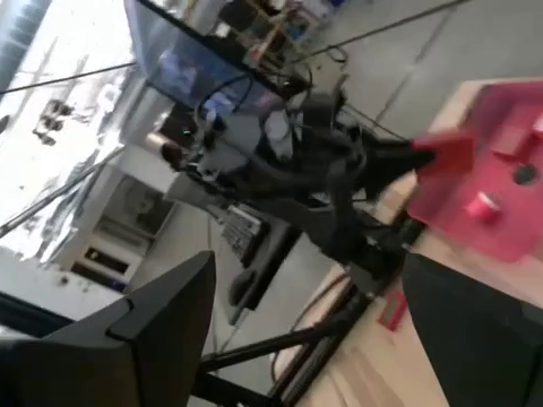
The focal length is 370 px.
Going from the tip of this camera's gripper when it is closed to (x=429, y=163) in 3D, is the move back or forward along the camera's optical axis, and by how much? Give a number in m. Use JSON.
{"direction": "forward", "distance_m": 0.291}

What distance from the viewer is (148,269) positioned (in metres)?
4.736

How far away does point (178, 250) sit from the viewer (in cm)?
484.9

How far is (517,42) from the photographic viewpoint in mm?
1967

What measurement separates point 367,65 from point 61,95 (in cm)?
326.4

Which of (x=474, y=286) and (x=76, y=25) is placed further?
(x=76, y=25)

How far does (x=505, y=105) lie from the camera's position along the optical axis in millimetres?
593

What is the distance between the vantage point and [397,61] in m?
3.158

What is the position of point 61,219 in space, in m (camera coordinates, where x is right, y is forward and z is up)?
(-2.424, 4.243, -0.190)

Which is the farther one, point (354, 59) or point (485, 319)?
point (354, 59)

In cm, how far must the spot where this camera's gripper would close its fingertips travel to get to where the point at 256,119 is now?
29.5

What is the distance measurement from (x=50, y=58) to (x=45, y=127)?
741mm

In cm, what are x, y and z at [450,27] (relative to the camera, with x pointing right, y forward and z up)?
(133.2, 268.7, 130.5)

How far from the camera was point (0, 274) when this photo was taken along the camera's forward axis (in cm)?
382.2

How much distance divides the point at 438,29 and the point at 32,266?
15.055ft

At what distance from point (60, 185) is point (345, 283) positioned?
427.0 centimetres

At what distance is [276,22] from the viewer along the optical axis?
487.5 cm

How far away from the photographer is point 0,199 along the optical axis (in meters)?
3.839

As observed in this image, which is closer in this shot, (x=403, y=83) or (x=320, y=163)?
(x=320, y=163)

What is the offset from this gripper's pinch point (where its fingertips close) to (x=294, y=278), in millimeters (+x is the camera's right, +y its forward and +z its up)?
(166, 2680, -554)

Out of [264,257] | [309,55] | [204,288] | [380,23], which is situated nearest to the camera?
[204,288]

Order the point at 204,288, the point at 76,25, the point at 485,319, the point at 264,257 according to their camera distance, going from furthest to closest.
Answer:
the point at 76,25 → the point at 264,257 → the point at 204,288 → the point at 485,319

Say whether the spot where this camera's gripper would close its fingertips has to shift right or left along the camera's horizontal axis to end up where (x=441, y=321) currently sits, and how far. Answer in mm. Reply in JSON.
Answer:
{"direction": "right", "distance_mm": 28}

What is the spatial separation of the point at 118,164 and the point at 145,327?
4738 millimetres

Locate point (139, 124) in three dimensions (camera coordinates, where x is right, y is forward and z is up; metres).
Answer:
(-1.575, 4.400, 0.941)

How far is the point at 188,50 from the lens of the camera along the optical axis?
2.807ft

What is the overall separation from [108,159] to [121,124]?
0.444 meters
